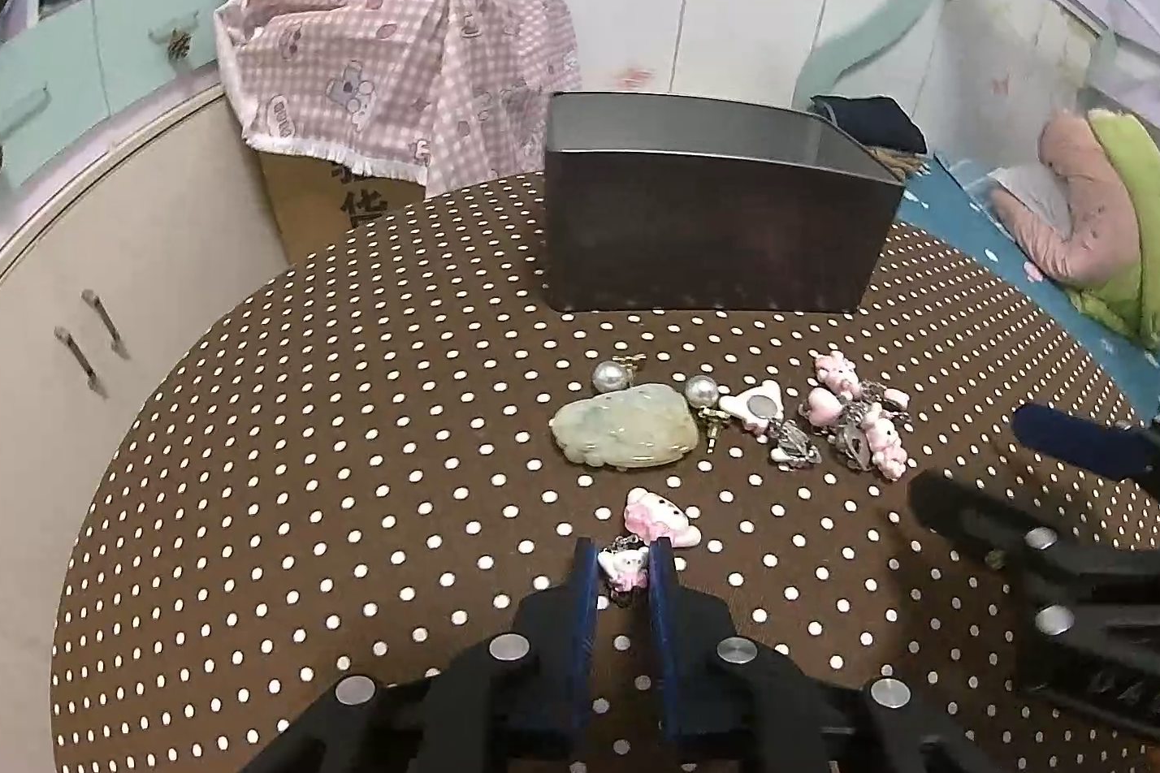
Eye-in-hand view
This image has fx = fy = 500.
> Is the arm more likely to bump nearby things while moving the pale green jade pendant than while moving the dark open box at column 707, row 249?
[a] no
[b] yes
[a]
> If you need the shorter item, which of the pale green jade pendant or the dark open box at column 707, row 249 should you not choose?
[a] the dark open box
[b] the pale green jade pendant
[a]
